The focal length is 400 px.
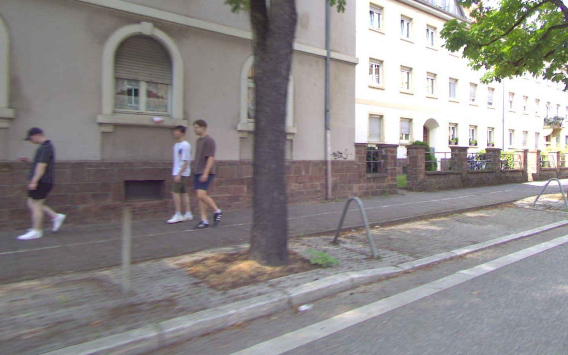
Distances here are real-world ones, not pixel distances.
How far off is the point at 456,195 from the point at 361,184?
3449mm

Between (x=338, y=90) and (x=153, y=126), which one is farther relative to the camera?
(x=338, y=90)

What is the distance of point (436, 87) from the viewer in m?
24.8

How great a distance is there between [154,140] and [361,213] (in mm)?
4772

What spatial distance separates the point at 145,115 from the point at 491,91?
2857 centimetres

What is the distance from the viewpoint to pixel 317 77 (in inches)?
429

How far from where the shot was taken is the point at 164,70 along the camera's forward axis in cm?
855

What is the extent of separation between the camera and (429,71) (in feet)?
79.6

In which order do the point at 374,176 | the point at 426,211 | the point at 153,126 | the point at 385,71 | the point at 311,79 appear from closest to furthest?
the point at 153,126 < the point at 426,211 < the point at 311,79 < the point at 374,176 < the point at 385,71

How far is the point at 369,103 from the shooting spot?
20936 mm

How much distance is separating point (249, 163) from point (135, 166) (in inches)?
104

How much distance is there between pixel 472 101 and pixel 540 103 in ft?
41.9

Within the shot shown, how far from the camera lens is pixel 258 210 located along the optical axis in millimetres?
9320

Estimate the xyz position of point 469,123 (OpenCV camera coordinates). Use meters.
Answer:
(13.15, -3.64, 27.17)

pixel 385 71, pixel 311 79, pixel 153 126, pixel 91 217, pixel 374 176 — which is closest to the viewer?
pixel 91 217

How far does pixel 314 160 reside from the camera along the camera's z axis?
10.9m

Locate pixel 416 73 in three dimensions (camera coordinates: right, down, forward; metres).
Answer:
(8.07, -6.05, 23.34)

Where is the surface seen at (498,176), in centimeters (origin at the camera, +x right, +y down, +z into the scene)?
(969, -3, 1735)

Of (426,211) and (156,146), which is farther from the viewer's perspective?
(426,211)

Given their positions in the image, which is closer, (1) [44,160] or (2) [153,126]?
(1) [44,160]

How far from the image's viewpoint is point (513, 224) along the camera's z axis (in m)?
8.50

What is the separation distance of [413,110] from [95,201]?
64.7 ft

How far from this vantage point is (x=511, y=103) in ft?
102
